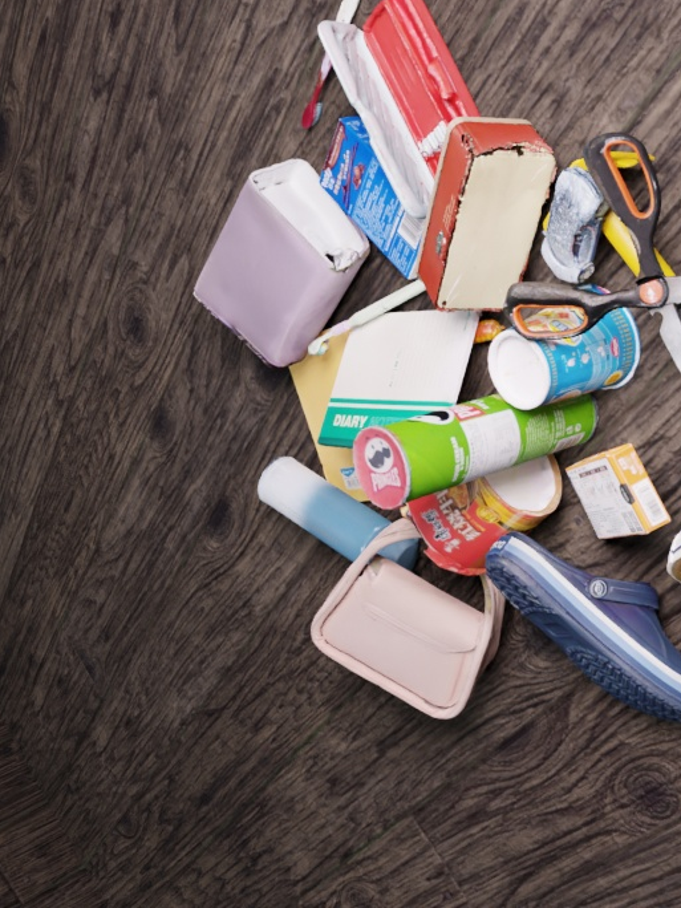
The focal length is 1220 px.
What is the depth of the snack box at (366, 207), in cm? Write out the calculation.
Edge pixels: (332, 138), (416, 273)
True size across the line of sight ≈ 15.9 cm
Size in pixels = √((416 − 332)² + (273 − 138)²) = 159 px
Distance = focal length × true size ÷ size in pixels = 1220 × 15.9 ÷ 159 = 122.0 cm
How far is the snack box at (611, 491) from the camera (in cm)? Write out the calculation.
Edge pixels: (602, 451), (643, 535)
True size across the line of sight ≈ 8.3 cm
Size in pixels = √((643 − 602)² + (535 − 451)²) = 93 px
Distance = focal length × true size ÷ size in pixels = 1220 × 8.3 ÷ 93 = 108.9 cm
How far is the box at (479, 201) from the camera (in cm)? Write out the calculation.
Edge pixels: (509, 118), (465, 310)
True size across the line of sight ≈ 17.4 cm
Size in pixels = √((509 − 465)² + (310 − 118)²) = 197 px
Distance = focal length × true size ÷ size in pixels = 1220 × 17.4 ÷ 197 = 107.8 cm
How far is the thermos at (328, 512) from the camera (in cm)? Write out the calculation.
Edge pixels: (262, 471), (412, 568)
True size across the line of sight ≈ 20.9 cm
Size in pixels = √((412 − 262)² + (568 − 471)²) = 179 px
Distance = focal length × true size ÷ size in pixels = 1220 × 20.9 ÷ 179 = 142.4 cm
